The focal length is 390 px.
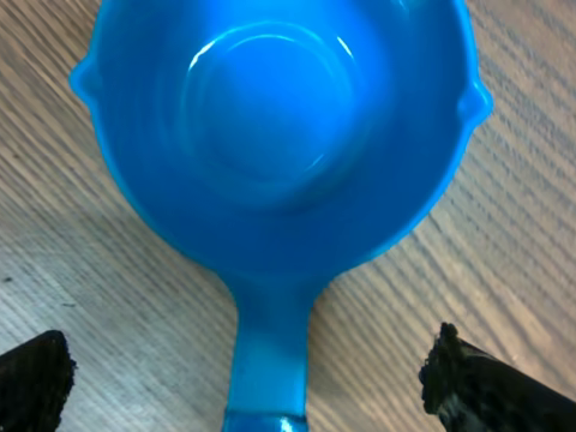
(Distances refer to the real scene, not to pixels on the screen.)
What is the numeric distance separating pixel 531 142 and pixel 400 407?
11.1 centimetres

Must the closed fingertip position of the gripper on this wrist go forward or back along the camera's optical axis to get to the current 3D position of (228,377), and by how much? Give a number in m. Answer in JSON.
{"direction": "forward", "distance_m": 0.052}

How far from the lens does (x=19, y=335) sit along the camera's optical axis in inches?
5.33

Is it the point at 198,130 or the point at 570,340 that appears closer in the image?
the point at 198,130

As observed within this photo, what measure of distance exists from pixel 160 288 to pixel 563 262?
0.498 feet

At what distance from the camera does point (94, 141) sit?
12.8 cm

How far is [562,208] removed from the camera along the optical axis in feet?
0.497

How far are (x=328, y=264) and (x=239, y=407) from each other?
4.2 cm

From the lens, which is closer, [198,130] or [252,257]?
[252,257]

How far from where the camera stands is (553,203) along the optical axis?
0.151 m

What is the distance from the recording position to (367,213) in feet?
0.354

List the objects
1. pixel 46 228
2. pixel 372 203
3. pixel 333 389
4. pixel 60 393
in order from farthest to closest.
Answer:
pixel 333 389 → pixel 46 228 → pixel 372 203 → pixel 60 393

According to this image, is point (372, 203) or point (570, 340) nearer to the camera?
point (372, 203)

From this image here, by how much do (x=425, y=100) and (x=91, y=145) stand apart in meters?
0.105

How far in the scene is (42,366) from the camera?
0.080m

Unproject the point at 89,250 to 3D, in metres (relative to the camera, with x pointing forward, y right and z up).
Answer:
(0.134, -0.071, -0.012)

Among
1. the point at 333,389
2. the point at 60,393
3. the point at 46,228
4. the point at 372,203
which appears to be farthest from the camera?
the point at 333,389

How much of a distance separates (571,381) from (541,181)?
0.271 feet

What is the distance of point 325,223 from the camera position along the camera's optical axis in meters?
0.116

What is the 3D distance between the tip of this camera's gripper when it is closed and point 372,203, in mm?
51

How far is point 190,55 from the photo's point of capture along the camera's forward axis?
126 mm

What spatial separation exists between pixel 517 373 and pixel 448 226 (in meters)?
0.077

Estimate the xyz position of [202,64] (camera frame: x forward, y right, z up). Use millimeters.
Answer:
(128, -29, 51)

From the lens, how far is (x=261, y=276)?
9.2 centimetres

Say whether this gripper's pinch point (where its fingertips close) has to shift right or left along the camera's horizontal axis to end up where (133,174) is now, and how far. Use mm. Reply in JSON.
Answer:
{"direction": "left", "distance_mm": 28}

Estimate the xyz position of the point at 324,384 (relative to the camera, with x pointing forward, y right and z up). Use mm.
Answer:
(152, 14, -65)

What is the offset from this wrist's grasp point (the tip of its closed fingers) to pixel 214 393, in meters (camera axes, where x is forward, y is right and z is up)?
(0.053, -0.020, -0.034)
